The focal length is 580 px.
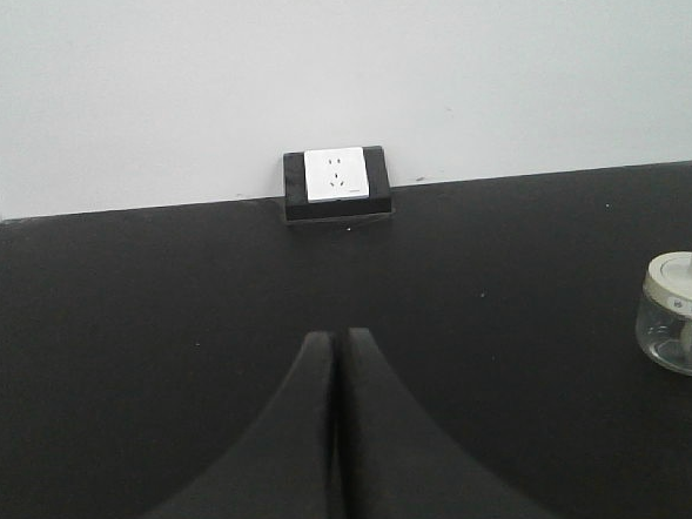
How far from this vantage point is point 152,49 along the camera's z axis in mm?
744

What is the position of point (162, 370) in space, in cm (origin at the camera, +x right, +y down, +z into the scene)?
(-16.9, 10.2, 53.5)

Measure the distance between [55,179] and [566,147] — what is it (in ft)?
2.470

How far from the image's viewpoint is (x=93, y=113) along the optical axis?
77.9cm

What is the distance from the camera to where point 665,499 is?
39.5 centimetres

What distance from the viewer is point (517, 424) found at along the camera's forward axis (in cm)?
45.8

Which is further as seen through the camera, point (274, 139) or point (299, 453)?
point (274, 139)

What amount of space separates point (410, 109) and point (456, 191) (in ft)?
0.450

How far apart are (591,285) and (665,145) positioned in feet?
1.319

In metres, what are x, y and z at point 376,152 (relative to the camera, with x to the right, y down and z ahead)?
(0.044, -0.155, 0.821)

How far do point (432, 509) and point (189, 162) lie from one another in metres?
0.819

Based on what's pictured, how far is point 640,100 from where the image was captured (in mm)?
837

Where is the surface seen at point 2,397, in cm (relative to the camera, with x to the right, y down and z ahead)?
(-30.2, 12.1, 51.3)

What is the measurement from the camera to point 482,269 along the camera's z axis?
2.144ft

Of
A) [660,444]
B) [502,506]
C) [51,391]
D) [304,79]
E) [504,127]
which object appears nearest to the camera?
[502,506]

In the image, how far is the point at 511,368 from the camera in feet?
1.681

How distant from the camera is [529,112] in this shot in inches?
32.75

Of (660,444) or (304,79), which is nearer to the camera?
(660,444)

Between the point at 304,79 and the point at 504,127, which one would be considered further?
the point at 504,127

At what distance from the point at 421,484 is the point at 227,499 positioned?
0.021m

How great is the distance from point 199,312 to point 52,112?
391mm

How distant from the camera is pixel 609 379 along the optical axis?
1.615 ft

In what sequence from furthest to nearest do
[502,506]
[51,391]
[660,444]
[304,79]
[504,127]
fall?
[504,127] > [304,79] > [51,391] > [660,444] > [502,506]
